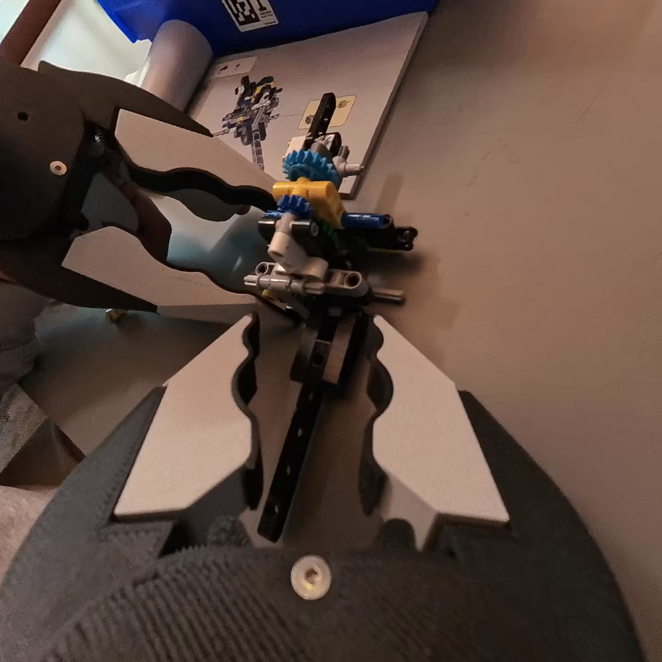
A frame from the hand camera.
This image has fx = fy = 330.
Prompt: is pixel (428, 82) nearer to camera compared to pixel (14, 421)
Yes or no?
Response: Yes.

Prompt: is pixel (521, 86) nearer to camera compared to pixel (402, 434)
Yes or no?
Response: No.

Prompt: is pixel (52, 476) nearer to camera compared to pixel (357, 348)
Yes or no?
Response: No.

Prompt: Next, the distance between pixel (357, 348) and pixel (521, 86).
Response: Approximately 5.9 inches.

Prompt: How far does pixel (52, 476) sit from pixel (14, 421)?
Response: Approximately 71.8 inches.

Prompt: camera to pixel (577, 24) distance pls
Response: Approximately 6.8 inches.

